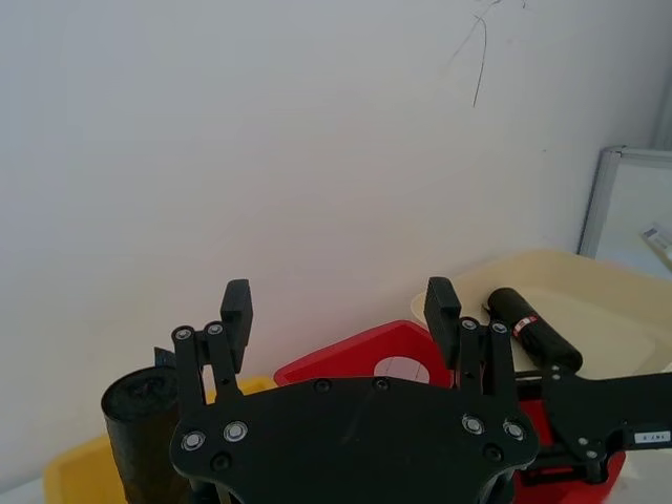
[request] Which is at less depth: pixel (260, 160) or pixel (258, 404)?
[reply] Pixel (258, 404)
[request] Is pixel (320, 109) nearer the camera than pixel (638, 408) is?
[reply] No
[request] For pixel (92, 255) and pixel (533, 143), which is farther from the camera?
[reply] Pixel (533, 143)
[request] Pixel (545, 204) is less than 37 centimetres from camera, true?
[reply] No
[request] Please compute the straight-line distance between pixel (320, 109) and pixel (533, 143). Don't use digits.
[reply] Forty-four centimetres
